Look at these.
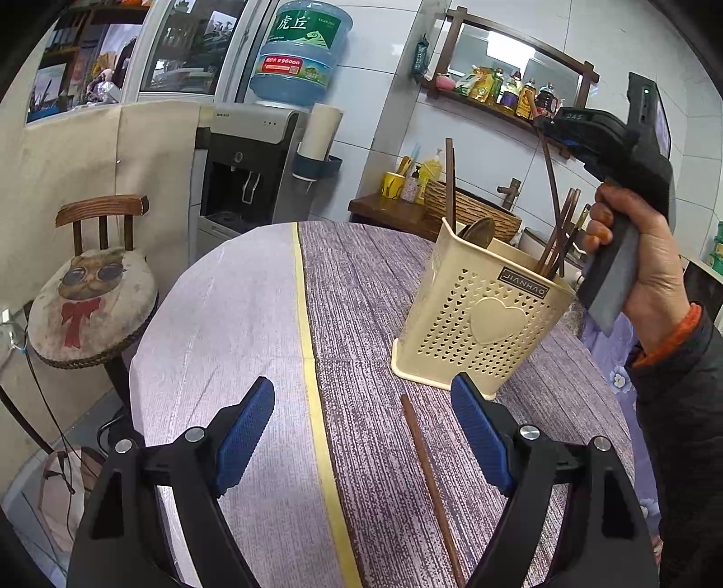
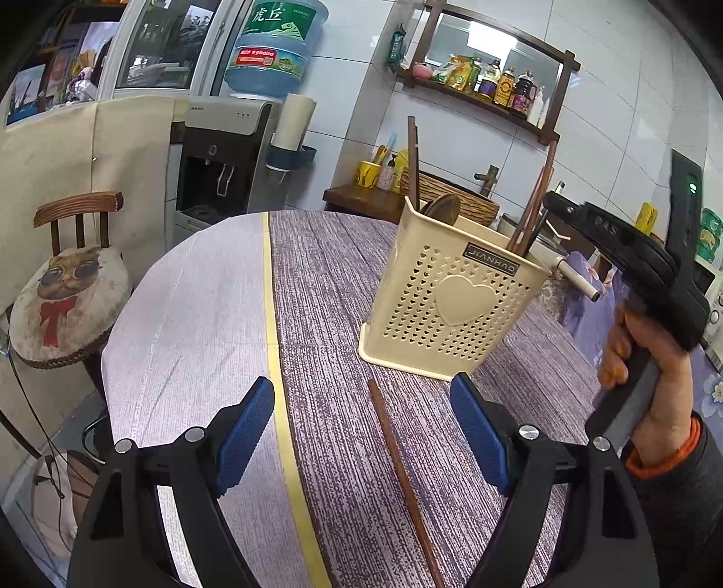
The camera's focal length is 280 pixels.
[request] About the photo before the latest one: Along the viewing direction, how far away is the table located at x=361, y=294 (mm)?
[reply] 387 millimeters
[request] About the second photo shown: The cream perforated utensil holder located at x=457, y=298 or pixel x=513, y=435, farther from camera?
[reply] The cream perforated utensil holder located at x=457, y=298
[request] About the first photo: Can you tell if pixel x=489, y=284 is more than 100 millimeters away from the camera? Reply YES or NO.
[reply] YES
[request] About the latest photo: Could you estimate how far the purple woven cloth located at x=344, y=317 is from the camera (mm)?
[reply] 323 millimeters
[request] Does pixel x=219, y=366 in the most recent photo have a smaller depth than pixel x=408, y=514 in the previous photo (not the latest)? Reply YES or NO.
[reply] NO
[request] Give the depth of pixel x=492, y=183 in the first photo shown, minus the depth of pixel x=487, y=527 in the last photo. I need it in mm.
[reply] 929 millimeters
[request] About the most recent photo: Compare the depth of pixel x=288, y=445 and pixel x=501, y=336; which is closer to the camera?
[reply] Pixel x=288, y=445
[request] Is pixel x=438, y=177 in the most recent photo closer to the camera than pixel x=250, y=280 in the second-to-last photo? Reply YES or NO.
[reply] NO
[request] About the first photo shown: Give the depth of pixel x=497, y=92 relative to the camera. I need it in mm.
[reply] 820 millimeters
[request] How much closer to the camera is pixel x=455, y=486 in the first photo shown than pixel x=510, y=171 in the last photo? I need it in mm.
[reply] 846 millimeters
